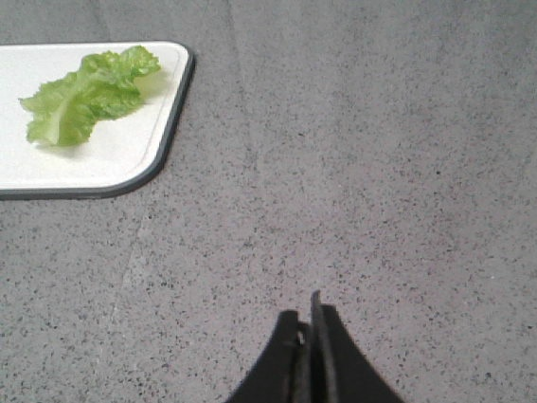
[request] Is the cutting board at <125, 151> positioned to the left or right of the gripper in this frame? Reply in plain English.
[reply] From what I can see, left.
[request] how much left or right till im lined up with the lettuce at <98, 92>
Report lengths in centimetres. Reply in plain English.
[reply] Should be 19.5 cm left.
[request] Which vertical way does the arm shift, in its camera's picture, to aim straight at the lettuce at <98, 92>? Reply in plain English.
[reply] Up from the camera's view.
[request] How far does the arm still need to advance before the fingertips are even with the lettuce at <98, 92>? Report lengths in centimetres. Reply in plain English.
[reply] Close to 35.4 cm.
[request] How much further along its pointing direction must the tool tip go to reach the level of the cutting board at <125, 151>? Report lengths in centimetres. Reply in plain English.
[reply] Still 30.1 cm.
